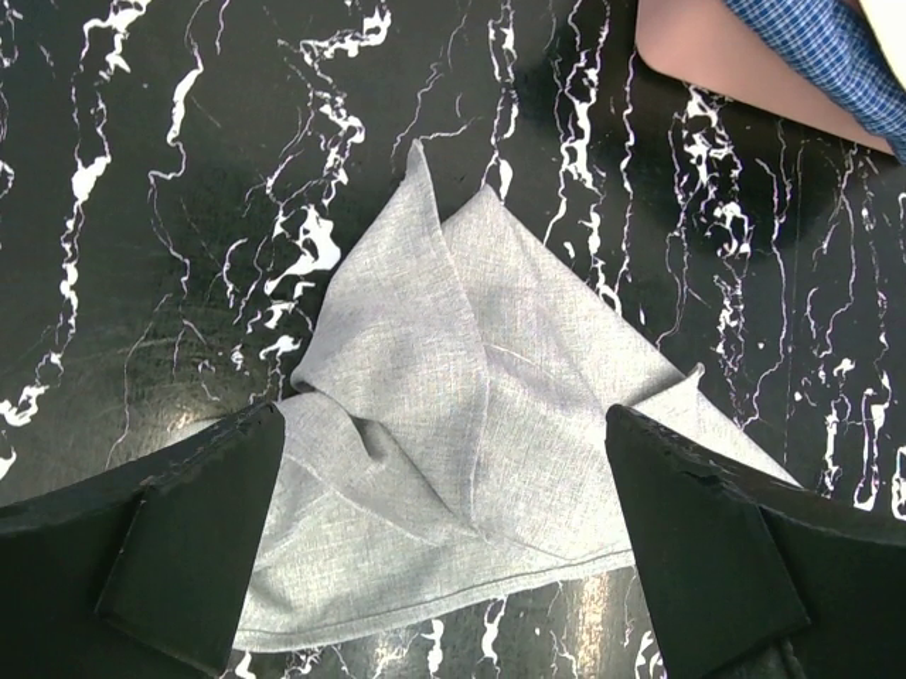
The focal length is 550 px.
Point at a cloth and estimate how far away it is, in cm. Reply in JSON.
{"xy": [445, 481], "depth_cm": 29.2}
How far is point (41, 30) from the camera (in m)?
0.298
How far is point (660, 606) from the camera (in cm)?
11.3
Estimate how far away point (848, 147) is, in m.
0.453
